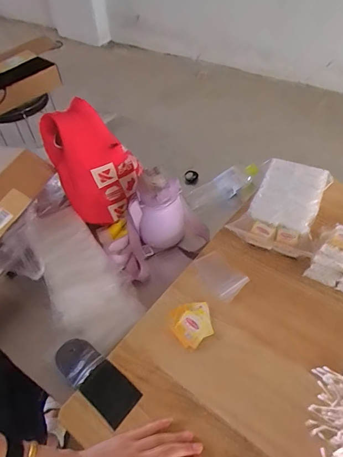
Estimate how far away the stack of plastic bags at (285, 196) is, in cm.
71.2
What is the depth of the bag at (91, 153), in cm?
76.9
